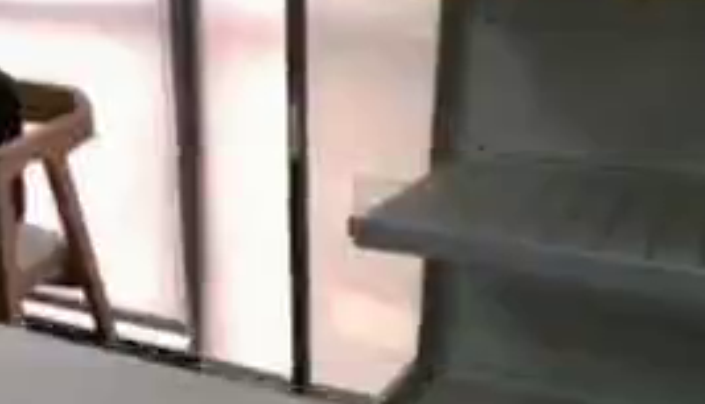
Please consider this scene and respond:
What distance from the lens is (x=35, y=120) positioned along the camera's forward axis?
1956mm

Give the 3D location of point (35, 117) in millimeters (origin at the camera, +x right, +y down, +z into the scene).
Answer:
(-674, -176, 1953)

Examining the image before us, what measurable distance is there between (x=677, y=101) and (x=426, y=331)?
0.545m

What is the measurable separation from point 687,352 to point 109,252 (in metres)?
1.419

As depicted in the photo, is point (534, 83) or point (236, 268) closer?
point (534, 83)

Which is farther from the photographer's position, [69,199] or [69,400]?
[69,199]

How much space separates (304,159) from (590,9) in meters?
0.531

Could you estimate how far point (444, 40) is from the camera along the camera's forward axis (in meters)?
1.371

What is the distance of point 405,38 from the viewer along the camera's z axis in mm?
1636

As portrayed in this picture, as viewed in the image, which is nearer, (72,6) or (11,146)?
(11,146)

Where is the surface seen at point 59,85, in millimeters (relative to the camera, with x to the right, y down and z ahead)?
(-612, -239, 1920)

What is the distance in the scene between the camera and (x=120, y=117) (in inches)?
81.27

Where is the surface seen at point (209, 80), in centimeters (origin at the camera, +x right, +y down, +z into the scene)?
(-29.5, -25.1, 189.8)

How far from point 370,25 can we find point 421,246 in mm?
731

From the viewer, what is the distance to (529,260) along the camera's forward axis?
0.986 meters

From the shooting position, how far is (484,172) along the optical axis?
1.287m

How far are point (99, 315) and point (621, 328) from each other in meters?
1.078

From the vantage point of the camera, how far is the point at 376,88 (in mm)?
1692

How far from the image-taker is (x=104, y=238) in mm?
2171

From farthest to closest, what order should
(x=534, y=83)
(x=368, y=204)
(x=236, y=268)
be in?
(x=236, y=268)
(x=534, y=83)
(x=368, y=204)

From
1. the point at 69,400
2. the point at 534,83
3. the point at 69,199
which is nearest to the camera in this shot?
the point at 69,400

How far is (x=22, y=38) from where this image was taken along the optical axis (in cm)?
215.1

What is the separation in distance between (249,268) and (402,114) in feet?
1.737
